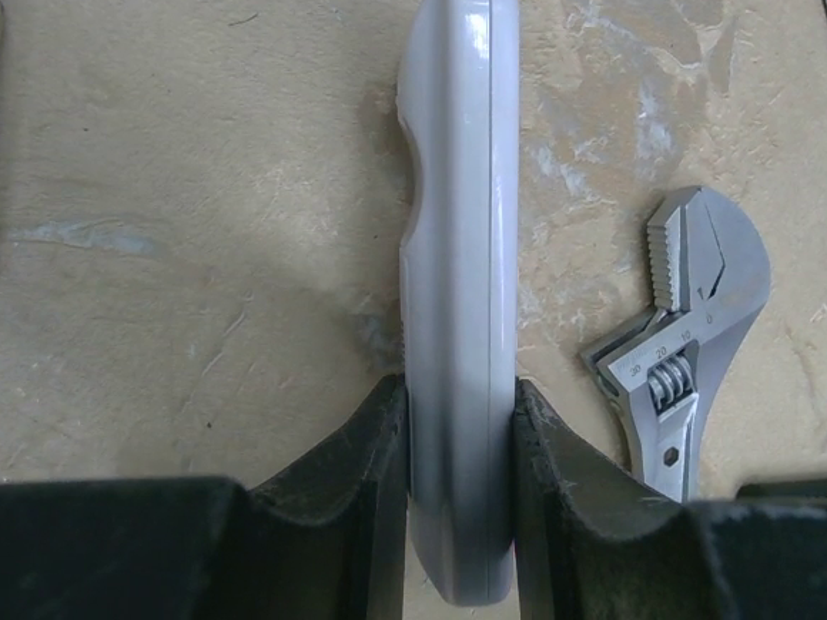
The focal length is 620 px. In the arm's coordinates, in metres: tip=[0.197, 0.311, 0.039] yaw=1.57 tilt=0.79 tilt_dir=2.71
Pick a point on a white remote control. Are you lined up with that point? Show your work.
White remote control: at (461, 221)
Where the gripper would land if lowered vertically: (431, 373)
Error right in the picture ≈ -0.012 m, ignoring height (the point only appears right of the landing spot because of the viewpoint)
Error up in the picture ≈ 0.042 m
Picture right, in the arm's axes = (cos(yaw), sin(yaw)) = (cos(1.57), sin(1.57)) = (0.001, 1.000)
Picture up, in the arm's axes = (-sin(yaw), cos(yaw)) = (-1.000, 0.001)
Move = error right · picture right + error up · picture up = -0.012 · (0.001, 1.000) + 0.042 · (-1.000, 0.001) = (-0.042, -0.012) m
Target = tip + move = (0.197, 0.311) + (-0.042, -0.012) = (0.155, 0.299) m
Distance to move = √((-0.042)² + (-0.012)²) = 0.044 m
Lined up (within 0.02 m)? 0.044 ≥ 0.02, so no
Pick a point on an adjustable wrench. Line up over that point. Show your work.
Adjustable wrench: at (675, 322)
Where the gripper would land if lowered vertically: (431, 373)
Error right in the picture ≈ 0.070 m
Error up in the picture ≈ 0.011 m
Picture right, in the arm's axes = (cos(yaw), sin(yaw)) = (cos(1.57), sin(1.57)) = (0.001, 1.000)
Picture up, in the arm's axes = (-sin(yaw), cos(yaw)) = (-1.000, 0.001)
Move = error right · picture right + error up · picture up = 0.070 · (0.001, 1.000) + 0.011 · (-1.000, 0.001) = (-0.011, 0.070) m
Target = tip + move = (0.197, 0.311) + (-0.011, 0.070) = (0.186, 0.381) m
Distance to move = √((-0.011)² + 0.070²) = 0.071 m
Lined up before the move (within 0.02 m)? 0.071 ≥ 0.02, so no
